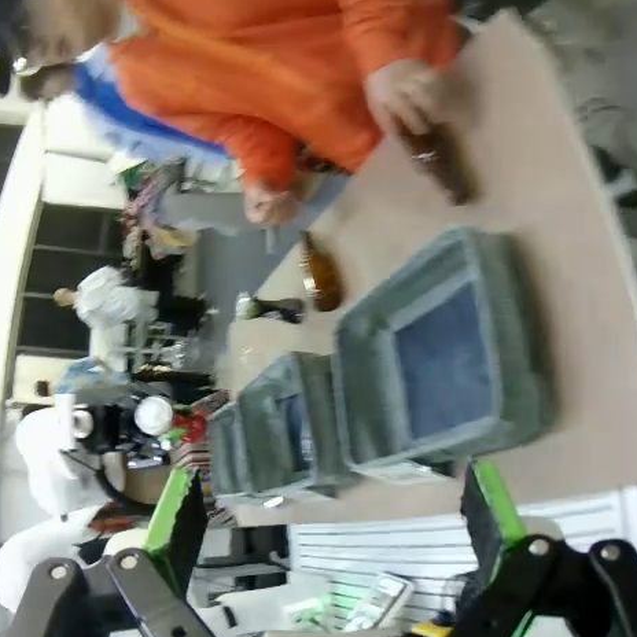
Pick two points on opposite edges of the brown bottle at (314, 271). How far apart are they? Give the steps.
Real size ~ 6.4 cm
Opposite edges: (302, 276), (334, 265)
Size in pixels = sqrt((334 - 302)**2 + (276 - 265)**2) = 34 px
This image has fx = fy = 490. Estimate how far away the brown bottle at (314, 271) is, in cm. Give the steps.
Distance from the camera = focal length * real size / size in pixels = 490 * 6.4 / 34 = 92.2 cm
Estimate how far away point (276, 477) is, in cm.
98.0
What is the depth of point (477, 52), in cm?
58.3
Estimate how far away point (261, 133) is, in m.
0.851
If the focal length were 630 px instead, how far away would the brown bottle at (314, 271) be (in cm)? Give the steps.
Distance from the camera = focal length * real size / size in pixels = 630 * 6.4 / 34 = 118.6 cm
